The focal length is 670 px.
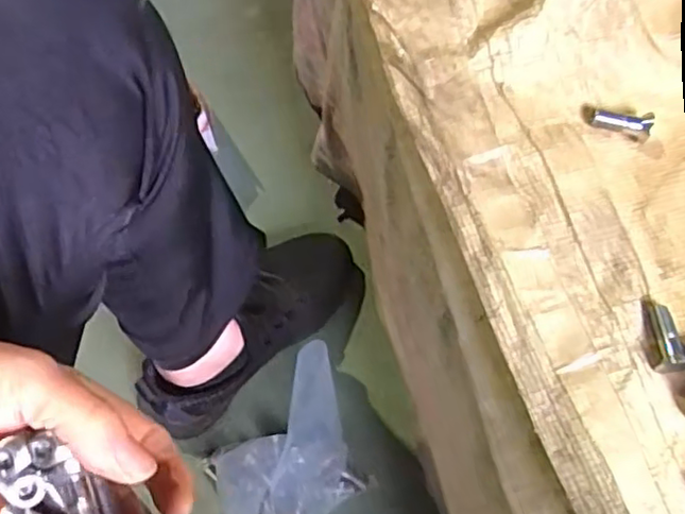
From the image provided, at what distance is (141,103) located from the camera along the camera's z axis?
0.324m

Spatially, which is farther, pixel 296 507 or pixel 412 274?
pixel 296 507

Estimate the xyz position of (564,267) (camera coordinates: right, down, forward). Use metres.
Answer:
(0.122, 0.006, 0.370)

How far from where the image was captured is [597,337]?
35.7cm

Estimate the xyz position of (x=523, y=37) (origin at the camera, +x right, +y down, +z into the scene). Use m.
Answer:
(0.109, -0.133, 0.408)

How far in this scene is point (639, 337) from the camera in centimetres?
36.4

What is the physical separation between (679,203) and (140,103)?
1.029ft

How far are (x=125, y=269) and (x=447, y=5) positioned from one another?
257 mm

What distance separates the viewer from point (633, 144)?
1.377 ft

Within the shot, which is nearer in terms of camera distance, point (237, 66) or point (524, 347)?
point (524, 347)

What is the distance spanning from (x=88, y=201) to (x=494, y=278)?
0.698 ft

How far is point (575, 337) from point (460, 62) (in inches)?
6.89

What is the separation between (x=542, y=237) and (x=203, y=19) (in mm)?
628

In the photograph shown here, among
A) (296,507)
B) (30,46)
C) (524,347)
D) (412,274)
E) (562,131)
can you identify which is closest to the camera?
(30,46)

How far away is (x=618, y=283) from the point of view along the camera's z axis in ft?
1.220

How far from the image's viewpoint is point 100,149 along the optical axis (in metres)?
0.317

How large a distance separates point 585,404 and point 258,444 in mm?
349

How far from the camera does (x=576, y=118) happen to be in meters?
0.419

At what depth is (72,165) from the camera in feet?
1.028

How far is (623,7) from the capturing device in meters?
0.413

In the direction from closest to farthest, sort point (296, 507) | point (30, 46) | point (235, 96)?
point (30, 46) < point (296, 507) < point (235, 96)

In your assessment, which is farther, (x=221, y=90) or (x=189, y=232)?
(x=221, y=90)

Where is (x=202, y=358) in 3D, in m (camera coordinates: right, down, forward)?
(-0.113, 0.082, 0.543)
